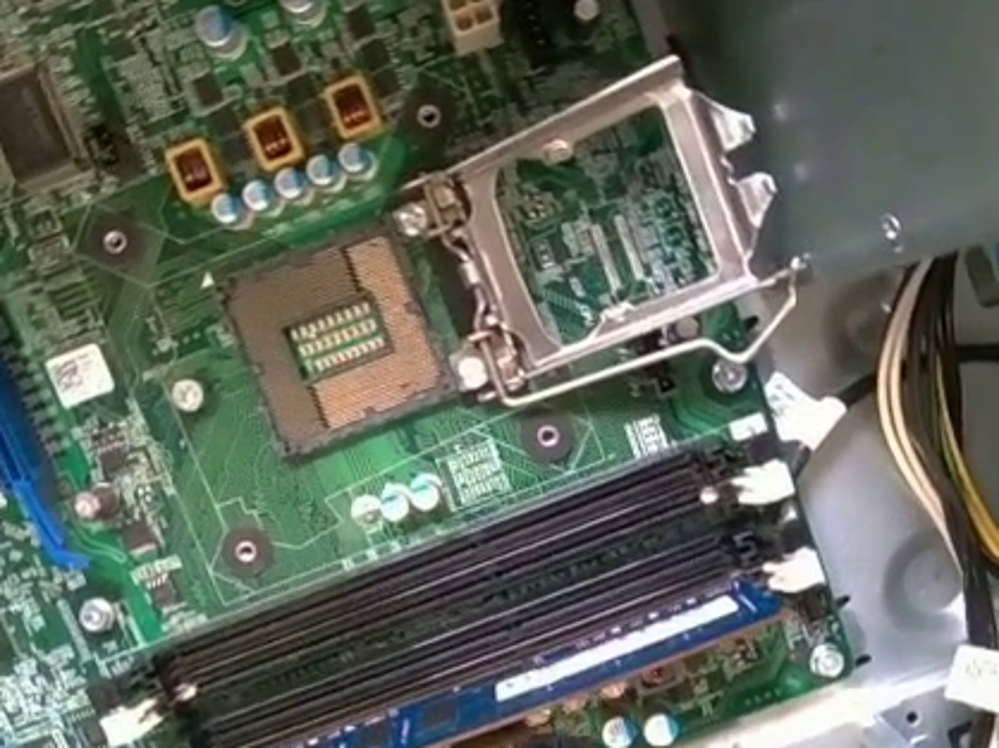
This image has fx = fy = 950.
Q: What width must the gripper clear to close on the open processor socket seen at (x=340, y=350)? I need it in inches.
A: around 1.5 in
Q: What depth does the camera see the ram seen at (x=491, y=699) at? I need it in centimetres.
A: around 20.1 cm
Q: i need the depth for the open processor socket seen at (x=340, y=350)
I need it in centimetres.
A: around 21.2 cm
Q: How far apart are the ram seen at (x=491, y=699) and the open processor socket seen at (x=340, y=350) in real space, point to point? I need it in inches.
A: around 3.3 in
